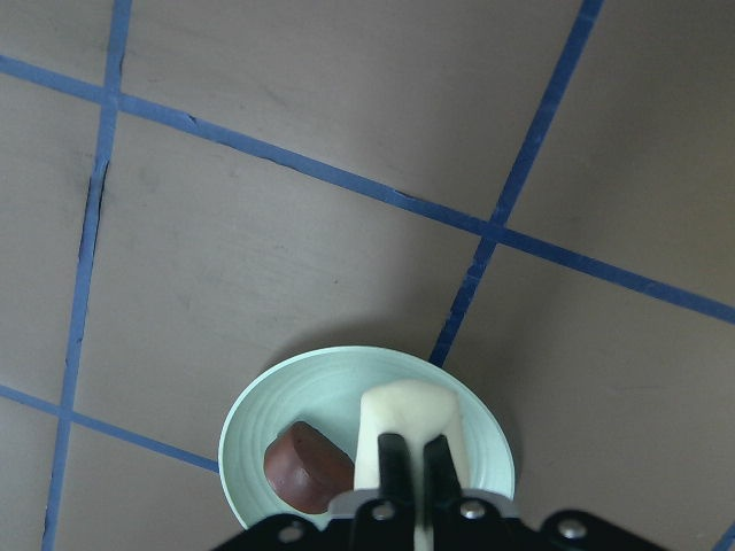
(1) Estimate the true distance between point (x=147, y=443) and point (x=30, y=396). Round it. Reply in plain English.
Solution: The vector from point (x=147, y=443) to point (x=30, y=396) has a length of 9 cm.
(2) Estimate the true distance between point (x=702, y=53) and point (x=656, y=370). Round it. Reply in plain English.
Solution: The vector from point (x=702, y=53) to point (x=656, y=370) has a length of 18 cm.
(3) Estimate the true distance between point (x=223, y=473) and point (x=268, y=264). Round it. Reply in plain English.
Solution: The vector from point (x=223, y=473) to point (x=268, y=264) has a length of 15 cm.
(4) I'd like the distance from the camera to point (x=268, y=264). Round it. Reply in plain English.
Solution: In camera coordinates, point (x=268, y=264) has a depth of 34 cm.
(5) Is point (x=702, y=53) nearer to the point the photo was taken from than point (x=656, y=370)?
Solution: yes
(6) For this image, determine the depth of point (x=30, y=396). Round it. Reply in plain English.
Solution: From the lens, point (x=30, y=396) is about 39 cm away.
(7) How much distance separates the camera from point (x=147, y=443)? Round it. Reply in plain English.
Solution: From the viewpoint of this photo, point (x=147, y=443) is 40 cm away.
